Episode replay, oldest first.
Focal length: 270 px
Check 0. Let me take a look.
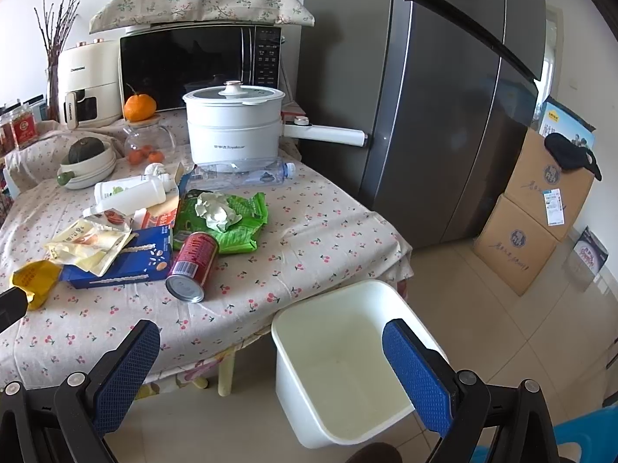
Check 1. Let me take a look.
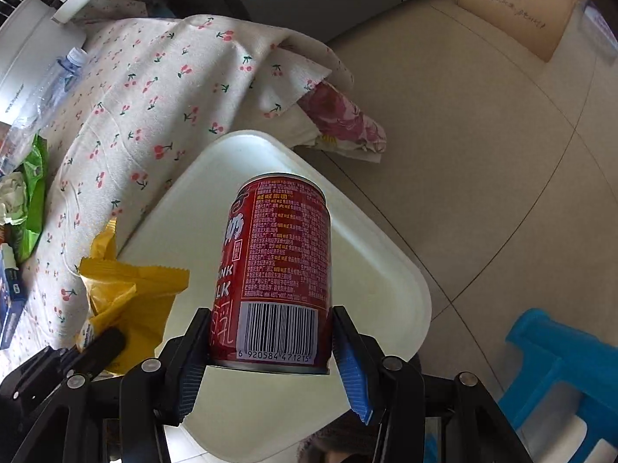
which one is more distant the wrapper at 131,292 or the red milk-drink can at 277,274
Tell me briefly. The wrapper, I'd say.
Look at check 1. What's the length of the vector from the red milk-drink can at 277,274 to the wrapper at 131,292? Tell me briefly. ~9.8 centimetres
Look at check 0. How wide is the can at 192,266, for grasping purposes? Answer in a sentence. It measures about 4.4 centimetres.
